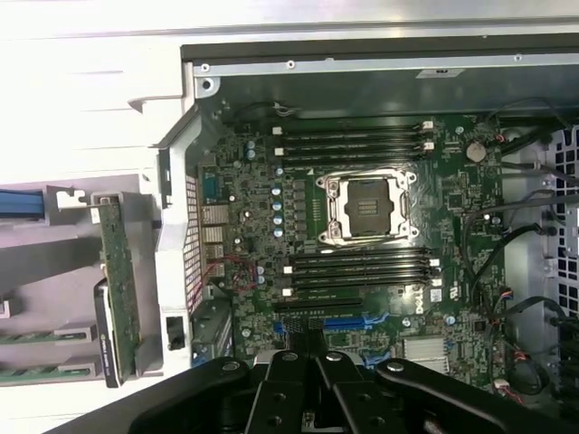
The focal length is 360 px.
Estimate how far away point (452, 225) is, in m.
0.365
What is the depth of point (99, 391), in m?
0.378
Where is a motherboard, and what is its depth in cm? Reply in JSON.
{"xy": [452, 190], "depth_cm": 36.4}
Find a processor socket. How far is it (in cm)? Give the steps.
Position in the image: (371, 206)
Opposite edges: (327, 209), (408, 203)
Size in pixels = sqrt((408 - 327)**2 + (209 - 203)**2) = 81 px
True size ~ 8.3 cm
Depth = focal length * true size / size in pixels = 360 * 8.3 / 81 = 36.9 cm
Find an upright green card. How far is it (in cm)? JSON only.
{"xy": [118, 280], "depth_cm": 31.2}
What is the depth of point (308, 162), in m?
0.356
